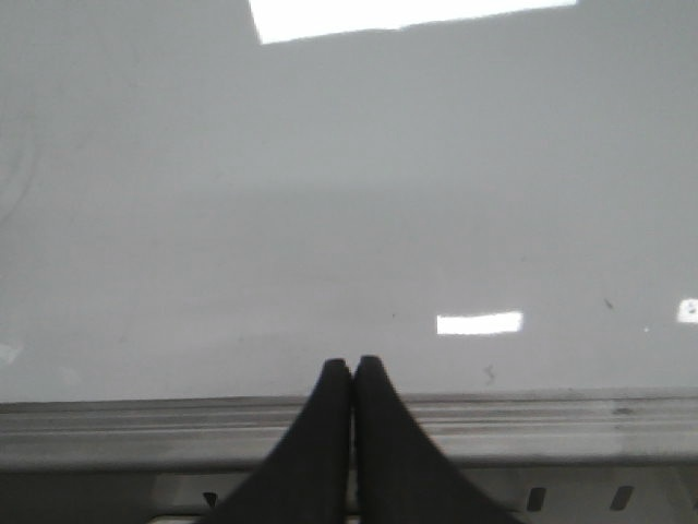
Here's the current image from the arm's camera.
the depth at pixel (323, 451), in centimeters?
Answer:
Approx. 7.7 cm
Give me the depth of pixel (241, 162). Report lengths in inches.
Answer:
Approx. 8.3 in
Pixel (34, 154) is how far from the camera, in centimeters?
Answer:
Approx. 21.3 cm
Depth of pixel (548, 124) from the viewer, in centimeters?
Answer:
Approx. 20.2 cm
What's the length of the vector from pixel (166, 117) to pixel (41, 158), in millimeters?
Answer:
Approx. 52 mm
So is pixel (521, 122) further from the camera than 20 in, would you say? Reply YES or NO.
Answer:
NO
